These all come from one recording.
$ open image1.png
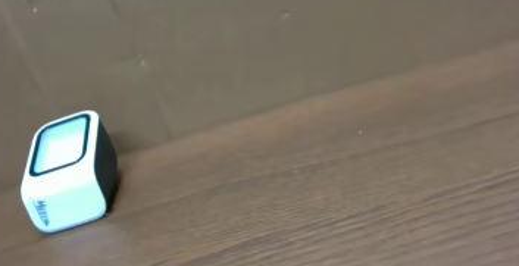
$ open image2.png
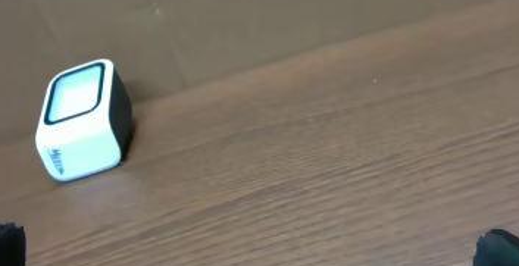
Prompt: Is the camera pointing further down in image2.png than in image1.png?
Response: yes

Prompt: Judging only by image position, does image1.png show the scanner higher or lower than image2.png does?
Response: lower

